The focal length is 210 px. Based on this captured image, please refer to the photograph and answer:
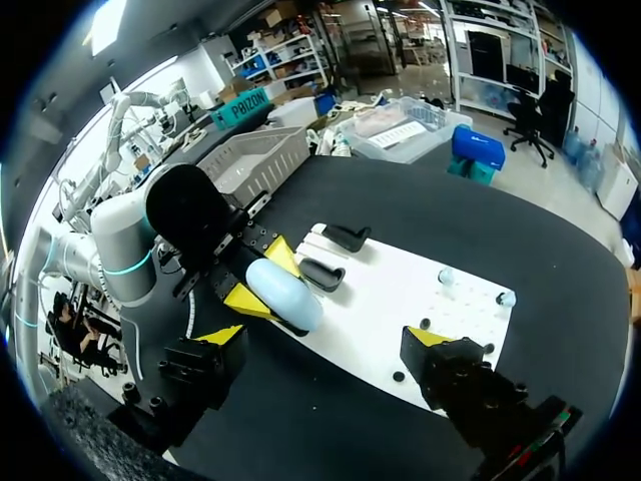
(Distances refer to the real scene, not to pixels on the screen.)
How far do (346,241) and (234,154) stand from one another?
0.579 m

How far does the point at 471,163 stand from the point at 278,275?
1319 millimetres

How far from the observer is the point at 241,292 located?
136 millimetres

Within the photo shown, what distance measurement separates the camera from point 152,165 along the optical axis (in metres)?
2.002

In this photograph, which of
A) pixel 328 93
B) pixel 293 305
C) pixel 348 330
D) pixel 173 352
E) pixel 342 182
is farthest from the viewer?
pixel 328 93

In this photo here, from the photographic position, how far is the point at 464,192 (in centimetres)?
28.5

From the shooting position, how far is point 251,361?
238 millimetres

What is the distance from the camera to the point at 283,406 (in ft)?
0.636

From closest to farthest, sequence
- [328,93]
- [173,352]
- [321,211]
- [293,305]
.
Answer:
[173,352] < [293,305] < [321,211] < [328,93]

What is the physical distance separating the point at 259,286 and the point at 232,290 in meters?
0.033

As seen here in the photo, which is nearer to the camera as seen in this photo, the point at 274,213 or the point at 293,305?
the point at 293,305

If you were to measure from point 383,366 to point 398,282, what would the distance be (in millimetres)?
98

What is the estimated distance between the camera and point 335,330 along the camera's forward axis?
226 mm

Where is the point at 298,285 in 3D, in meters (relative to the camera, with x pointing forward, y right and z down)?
(0.121, -0.015, 0.019)

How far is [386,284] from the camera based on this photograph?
0.782 ft

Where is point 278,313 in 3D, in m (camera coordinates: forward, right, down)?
(0.119, -0.027, 0.036)

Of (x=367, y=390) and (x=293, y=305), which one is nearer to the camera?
(x=293, y=305)

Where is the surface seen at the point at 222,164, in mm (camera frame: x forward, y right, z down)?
(599, -338, -287)

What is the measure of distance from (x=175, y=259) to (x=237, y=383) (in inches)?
14.00

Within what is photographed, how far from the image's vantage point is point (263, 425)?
18.3 cm

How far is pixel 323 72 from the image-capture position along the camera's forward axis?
94.93 inches

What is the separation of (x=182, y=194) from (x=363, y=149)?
22.80 inches

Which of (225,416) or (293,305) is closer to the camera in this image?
(293,305)
